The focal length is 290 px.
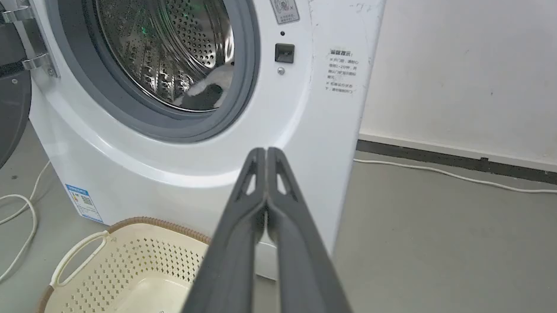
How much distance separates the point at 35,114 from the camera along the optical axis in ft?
1.682

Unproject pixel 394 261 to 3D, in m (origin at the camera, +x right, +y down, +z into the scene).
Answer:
(0.256, 0.232, 0.669)

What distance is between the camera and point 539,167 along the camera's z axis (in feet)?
2.719

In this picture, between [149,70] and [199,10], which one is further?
[199,10]

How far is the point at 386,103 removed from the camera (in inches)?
34.33

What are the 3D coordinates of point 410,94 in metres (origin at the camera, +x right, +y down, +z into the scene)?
(0.372, -0.177, 0.835)

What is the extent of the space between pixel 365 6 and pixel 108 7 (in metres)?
0.452

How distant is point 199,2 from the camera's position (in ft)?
2.046

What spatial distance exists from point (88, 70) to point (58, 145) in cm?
20.1

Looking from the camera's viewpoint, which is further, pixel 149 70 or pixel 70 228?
pixel 70 228

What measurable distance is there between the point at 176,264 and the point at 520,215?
85.0 cm

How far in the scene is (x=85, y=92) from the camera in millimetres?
470

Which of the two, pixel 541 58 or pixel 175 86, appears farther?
pixel 541 58

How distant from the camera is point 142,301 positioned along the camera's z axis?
0.569 metres

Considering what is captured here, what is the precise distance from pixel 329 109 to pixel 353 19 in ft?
0.327

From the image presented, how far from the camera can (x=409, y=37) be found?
754 millimetres

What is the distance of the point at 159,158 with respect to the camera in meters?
0.503

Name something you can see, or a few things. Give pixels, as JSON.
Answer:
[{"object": "white cable", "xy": [34, 224]}]
